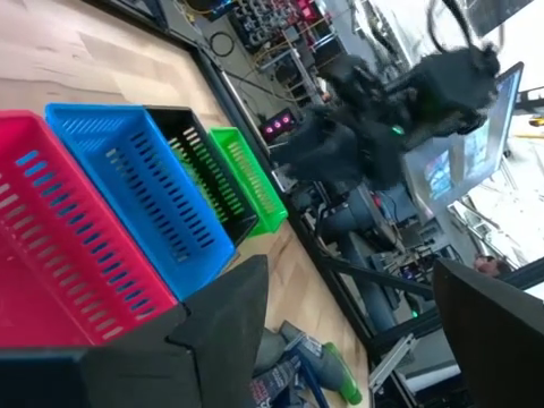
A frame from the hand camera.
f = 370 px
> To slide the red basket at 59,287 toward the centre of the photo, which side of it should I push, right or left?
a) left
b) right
a
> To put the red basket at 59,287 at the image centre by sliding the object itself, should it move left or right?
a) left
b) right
b
